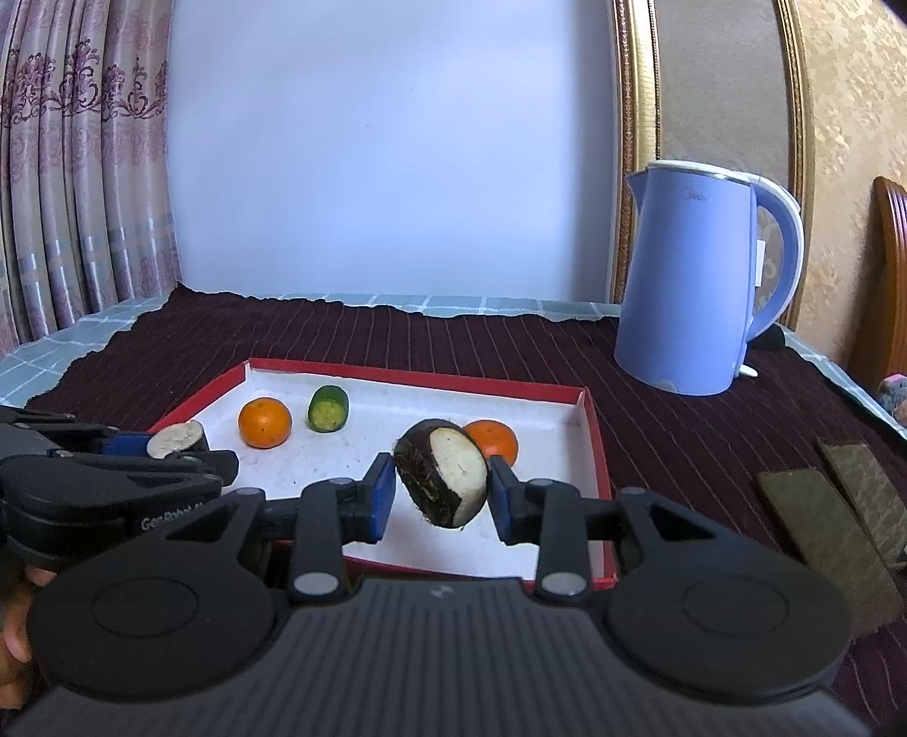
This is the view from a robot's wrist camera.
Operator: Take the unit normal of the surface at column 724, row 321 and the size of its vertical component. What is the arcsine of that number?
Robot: about 7 degrees
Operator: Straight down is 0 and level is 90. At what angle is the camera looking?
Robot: about 64 degrees
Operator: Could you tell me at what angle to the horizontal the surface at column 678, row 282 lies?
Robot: about 83 degrees
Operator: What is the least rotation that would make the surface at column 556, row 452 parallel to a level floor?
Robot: about 1 degree
